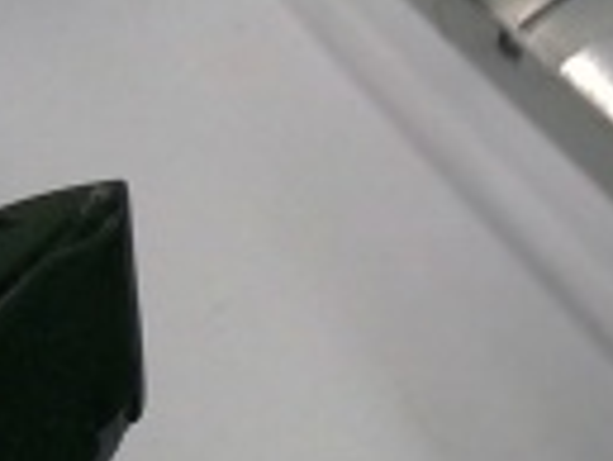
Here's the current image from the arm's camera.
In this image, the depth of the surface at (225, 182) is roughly 24.0 centimeters.
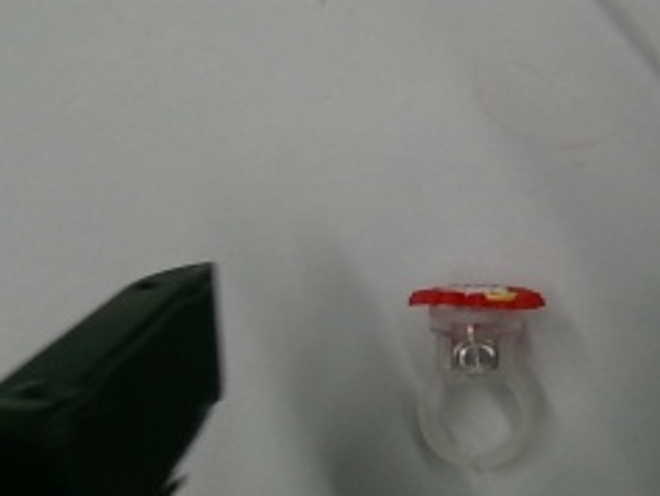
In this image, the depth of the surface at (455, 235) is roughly 12.3 centimeters.
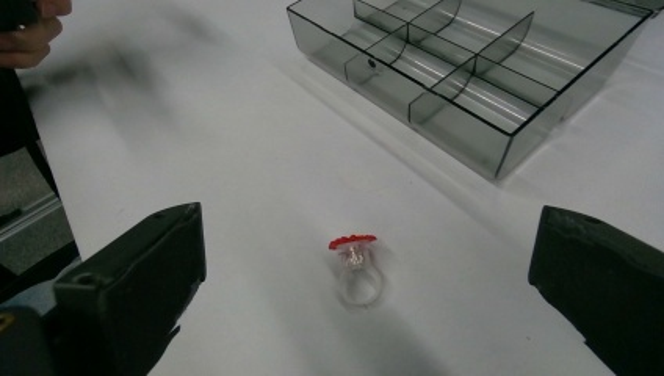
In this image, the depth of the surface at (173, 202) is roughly 22.1 centimeters.
